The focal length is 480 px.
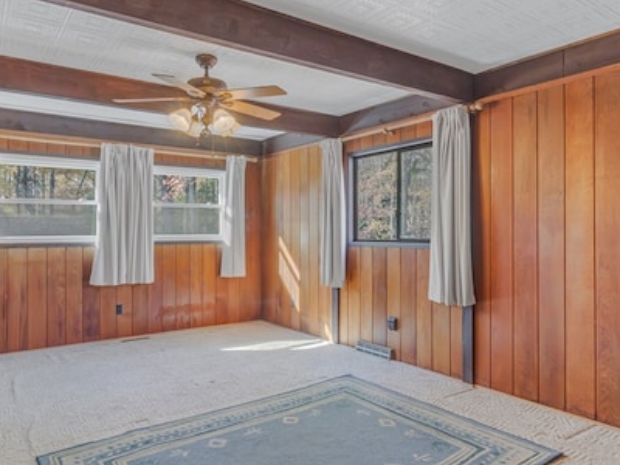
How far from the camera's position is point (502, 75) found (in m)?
3.56

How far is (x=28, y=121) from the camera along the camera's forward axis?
14.7 ft

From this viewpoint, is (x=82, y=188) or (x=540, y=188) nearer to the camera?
(x=540, y=188)

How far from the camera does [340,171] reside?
4949mm

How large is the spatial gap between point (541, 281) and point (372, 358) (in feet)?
5.59

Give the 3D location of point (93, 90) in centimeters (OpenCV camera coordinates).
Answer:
(-160, -104, 345)

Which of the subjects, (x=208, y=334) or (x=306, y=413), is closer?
(x=306, y=413)

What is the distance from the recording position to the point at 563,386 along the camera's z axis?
3292mm

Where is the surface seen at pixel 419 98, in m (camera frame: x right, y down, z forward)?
(0.90, -1.12, 4.11)

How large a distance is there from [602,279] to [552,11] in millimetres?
1615

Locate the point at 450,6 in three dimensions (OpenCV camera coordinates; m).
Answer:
(0.72, -1.17, 2.58)

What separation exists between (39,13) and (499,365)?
374 cm

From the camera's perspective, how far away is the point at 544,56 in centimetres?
330

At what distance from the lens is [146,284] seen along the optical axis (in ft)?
17.6

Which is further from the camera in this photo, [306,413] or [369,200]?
[369,200]

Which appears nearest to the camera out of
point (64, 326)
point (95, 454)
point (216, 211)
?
point (95, 454)

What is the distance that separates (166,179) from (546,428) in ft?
14.7

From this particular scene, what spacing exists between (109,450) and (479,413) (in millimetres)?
2293

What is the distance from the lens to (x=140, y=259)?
5.19 m

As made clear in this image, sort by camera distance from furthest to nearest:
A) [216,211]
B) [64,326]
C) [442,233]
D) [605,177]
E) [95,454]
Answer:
[216,211] > [64,326] > [442,233] > [605,177] > [95,454]

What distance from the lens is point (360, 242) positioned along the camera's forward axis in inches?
193

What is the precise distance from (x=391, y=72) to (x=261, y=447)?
240 centimetres

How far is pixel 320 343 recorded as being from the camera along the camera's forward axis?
5.10 meters
